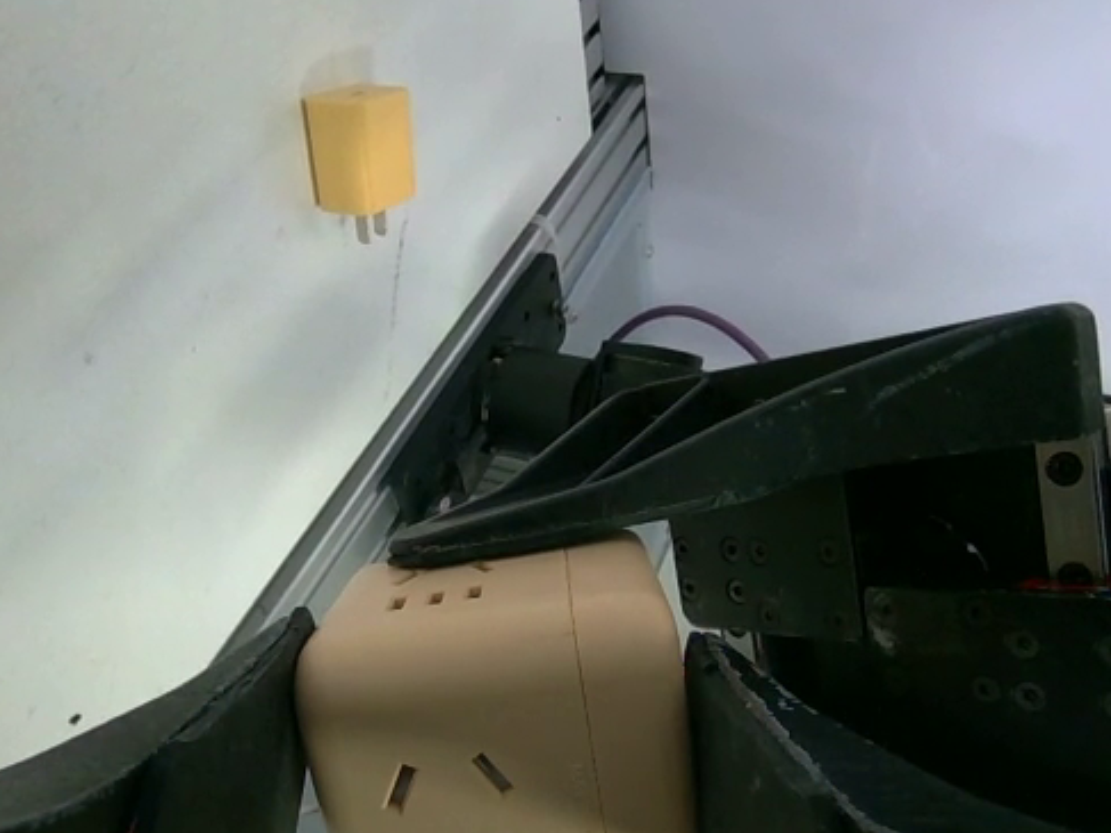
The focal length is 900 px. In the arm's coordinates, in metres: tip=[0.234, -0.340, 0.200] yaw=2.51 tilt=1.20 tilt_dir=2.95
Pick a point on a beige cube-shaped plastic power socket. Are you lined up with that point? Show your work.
Beige cube-shaped plastic power socket: at (503, 786)
Where the gripper would land if lowered vertically: left of the image
Gap right in the image ≈ -0.024 m (as if seen from straight overhead; perspective puts the point's pixel right of the landing spot)
Gap up in the image ≈ -0.008 m
Image right, in the arm's axes = (cos(yaw), sin(yaw)) = (cos(2.51), sin(2.51)) = (-0.807, 0.590)
Image up, in the arm's axes = (-sin(yaw), cos(yaw)) = (-0.590, -0.807)
Move = gap right · image right + gap up · image up = -0.024 · (-0.807, 0.590) + (-0.008) · (-0.590, -0.807) = (0.024, -0.008) m
Goal = tip + move = (0.234, -0.340) + (0.024, -0.008) = (0.258, -0.348) m
Distance to move = √(0.024² + (-0.008)²) = 0.025 m
Lined up (within 0.02 m)? 0.025 ≥ 0.02, so no
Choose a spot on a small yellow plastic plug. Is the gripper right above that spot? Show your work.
Small yellow plastic plug: at (359, 154)
Where the gripper would land if lowered vertically: left of the image
Gap right in the image ≈ 0.200 m
Gap up in the image ≈ 0.059 m
Image right, in the arm's axes = (cos(yaw), sin(yaw)) = (cos(2.51), sin(2.51)) = (-0.807, 0.590)
Image up, in the arm's axes = (-sin(yaw), cos(yaw)) = (-0.590, -0.807)
Move = gap right · image right + gap up · image up = 0.200 · (-0.807, 0.590) + 0.059 · (-0.590, -0.807) = (-0.196, 0.070) m
Goal = tip + move = (0.234, -0.340) + (-0.196, 0.070) = (0.038, -0.270) m
Distance to move = √((-0.196)² + 0.070²) = 0.208 m
Lined up (within 0.02 m)? 0.208 ≥ 0.02, so no
